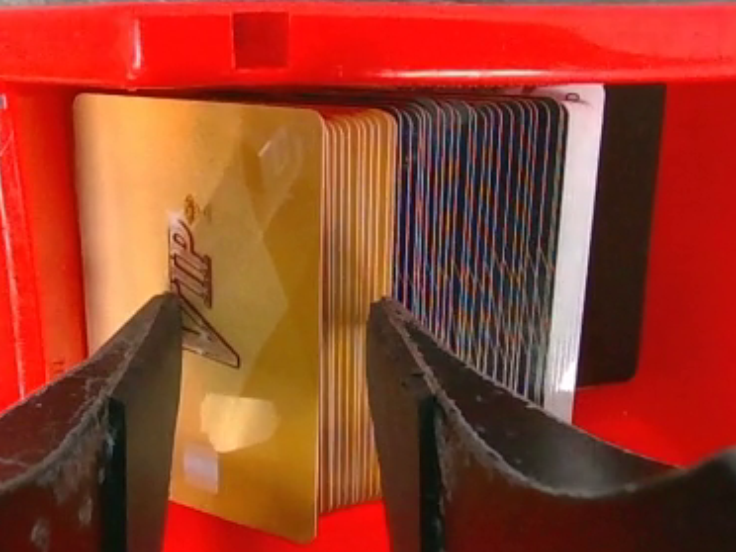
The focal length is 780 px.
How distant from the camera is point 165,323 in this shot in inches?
4.97

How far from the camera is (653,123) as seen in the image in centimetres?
18.5

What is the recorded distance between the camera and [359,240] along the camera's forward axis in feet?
0.423

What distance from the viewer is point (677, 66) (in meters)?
0.107

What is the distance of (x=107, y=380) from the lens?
9.9 centimetres

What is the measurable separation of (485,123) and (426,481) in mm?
66

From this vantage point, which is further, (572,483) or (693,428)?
(693,428)

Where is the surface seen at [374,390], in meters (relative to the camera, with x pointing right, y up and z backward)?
(0.001, -0.019, -0.131)

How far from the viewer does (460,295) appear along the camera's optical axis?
5.59 inches

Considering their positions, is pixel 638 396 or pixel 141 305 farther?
pixel 638 396

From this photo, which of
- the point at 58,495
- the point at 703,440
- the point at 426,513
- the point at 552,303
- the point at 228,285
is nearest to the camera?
the point at 58,495

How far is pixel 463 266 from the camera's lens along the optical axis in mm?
141

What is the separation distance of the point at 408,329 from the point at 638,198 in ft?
0.296

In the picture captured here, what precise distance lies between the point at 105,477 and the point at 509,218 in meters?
0.086

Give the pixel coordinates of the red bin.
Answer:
(248,42)

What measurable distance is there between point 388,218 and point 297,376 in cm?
3.1

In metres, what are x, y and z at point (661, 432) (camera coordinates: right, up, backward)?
(0.068, -0.036, -0.191)

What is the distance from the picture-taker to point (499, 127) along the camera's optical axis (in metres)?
0.133
